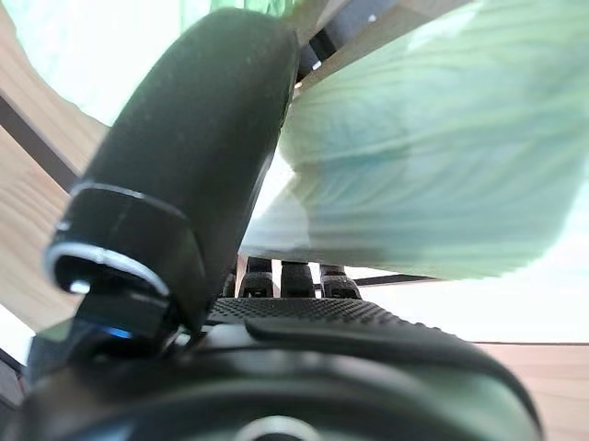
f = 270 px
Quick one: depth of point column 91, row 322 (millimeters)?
~48 millimeters
